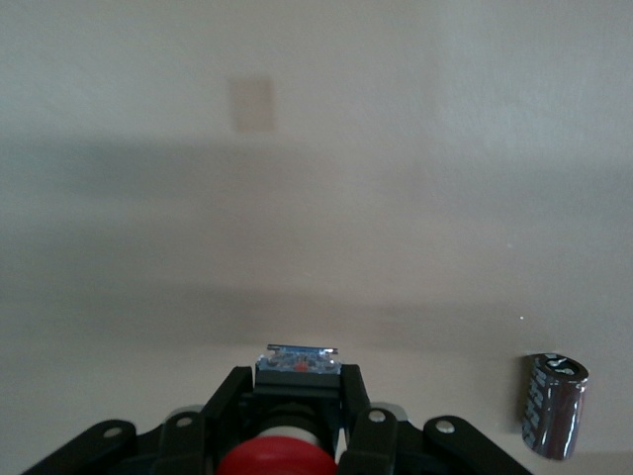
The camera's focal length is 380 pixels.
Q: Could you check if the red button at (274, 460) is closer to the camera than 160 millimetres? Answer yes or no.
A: yes
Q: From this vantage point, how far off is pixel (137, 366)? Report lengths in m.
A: 0.251
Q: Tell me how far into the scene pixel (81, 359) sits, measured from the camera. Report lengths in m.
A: 0.249
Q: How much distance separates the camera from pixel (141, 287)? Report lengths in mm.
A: 237
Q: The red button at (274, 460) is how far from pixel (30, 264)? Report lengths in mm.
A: 214
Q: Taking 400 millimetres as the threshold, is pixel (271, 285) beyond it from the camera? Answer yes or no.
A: no
